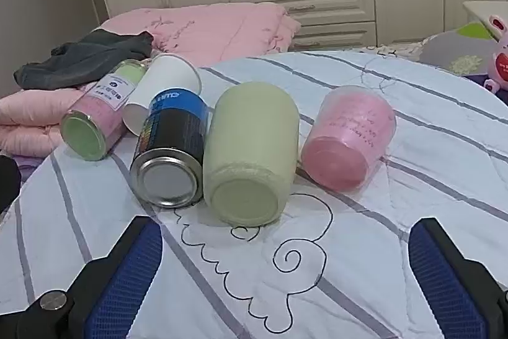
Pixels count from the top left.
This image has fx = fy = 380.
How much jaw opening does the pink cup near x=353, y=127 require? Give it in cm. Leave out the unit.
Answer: 5.8
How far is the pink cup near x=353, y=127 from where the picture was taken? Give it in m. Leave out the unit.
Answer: 0.286
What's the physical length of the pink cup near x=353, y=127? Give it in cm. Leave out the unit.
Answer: 8.7
